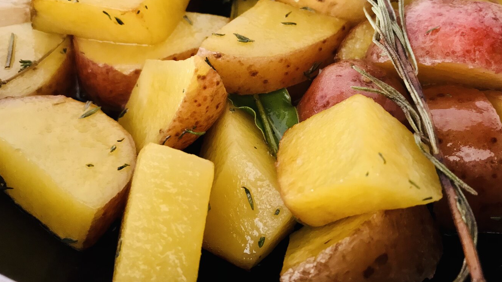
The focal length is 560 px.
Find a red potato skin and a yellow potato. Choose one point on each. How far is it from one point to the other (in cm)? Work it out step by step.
Red potato skin: pixel (475, 154), depth ≈ 14.3 cm
Yellow potato: pixel (353, 163), depth ≈ 12.7 cm
Difference across the image ≈ 3.3 cm
Depth difference = 14.3 - 12.7 = 1.6 cm
Total distance = sqrt(difference across the image^2 + depth difference^2) = sqrt(3.3^2 + 1.6^2) = 3.7 cm
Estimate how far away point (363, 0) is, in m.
0.176
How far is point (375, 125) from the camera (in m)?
0.133
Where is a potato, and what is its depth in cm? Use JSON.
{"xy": [472, 46], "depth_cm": 15.4}
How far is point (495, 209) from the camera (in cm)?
14.5
